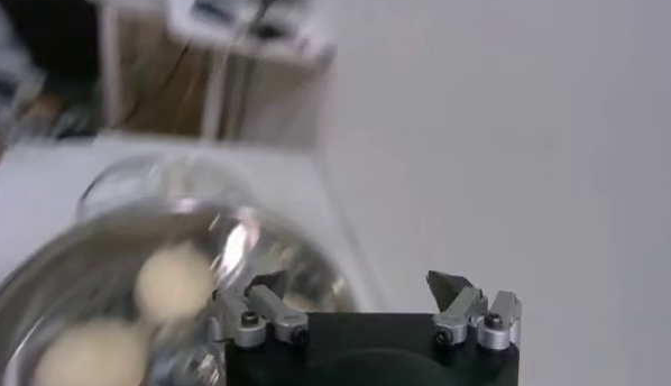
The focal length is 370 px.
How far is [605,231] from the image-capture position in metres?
0.333

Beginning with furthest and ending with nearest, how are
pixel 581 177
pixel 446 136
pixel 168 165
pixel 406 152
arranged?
pixel 168 165, pixel 406 152, pixel 446 136, pixel 581 177

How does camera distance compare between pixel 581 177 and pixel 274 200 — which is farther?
pixel 274 200

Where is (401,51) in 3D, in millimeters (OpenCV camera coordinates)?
(119, -257, 661)

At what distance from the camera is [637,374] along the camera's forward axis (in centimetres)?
30.5

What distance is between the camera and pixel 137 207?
0.381 meters

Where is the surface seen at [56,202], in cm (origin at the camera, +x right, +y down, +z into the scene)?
(-44.4, 1.5, 58.8)

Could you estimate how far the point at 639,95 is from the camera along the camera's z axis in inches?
12.30

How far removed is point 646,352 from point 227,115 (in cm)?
157.8

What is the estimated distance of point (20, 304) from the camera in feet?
1.005

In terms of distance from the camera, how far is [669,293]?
287mm

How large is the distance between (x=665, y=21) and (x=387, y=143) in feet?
1.409

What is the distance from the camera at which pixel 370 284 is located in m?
0.658

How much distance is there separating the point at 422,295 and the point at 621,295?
0.937ft

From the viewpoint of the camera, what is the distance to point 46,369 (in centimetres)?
30.7

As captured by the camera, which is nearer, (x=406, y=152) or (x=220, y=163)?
(x=406, y=152)

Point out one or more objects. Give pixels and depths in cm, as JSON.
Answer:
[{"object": "steamer bowl", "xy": [81, 275], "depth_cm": 35.5}]

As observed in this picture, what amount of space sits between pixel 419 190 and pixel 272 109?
0.833m
